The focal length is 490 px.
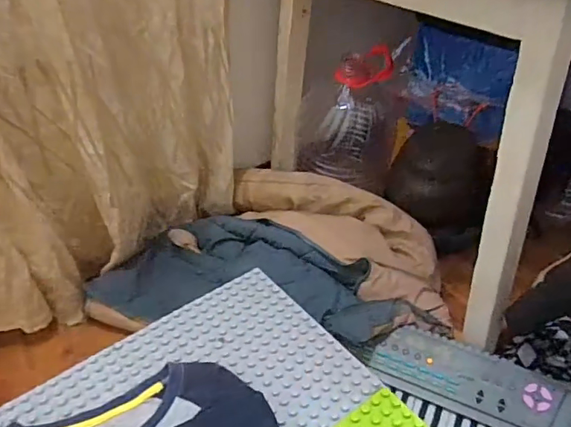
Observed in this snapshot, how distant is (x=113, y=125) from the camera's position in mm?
875

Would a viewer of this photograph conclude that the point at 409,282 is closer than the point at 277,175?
Yes

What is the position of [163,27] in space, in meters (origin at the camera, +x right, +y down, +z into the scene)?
(-0.217, -0.333, 0.892)

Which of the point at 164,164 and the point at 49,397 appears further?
the point at 164,164

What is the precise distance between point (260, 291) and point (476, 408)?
1.399 ft

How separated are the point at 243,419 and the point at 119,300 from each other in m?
0.573

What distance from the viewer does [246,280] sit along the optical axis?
697 millimetres

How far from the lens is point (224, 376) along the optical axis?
21.42 inches

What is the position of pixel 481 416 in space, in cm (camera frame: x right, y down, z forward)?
(32.1, 33.3, 79.1)

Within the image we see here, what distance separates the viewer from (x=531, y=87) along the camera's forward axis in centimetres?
65.5

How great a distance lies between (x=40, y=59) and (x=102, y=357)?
0.477 meters

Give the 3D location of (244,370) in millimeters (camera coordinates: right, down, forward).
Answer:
(-47, 184, 578)

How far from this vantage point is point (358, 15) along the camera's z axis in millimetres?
1014

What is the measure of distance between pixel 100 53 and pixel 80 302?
500 mm

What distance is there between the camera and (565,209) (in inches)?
44.67

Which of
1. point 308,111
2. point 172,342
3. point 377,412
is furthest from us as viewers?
point 308,111

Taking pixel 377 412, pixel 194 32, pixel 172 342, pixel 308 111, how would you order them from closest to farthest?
pixel 377 412 → pixel 172 342 → pixel 194 32 → pixel 308 111

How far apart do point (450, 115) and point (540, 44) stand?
53.7 centimetres

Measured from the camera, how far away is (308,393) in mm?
553

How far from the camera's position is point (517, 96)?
26.59 inches

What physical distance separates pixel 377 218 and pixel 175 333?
545mm

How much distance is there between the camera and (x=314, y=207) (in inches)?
42.56
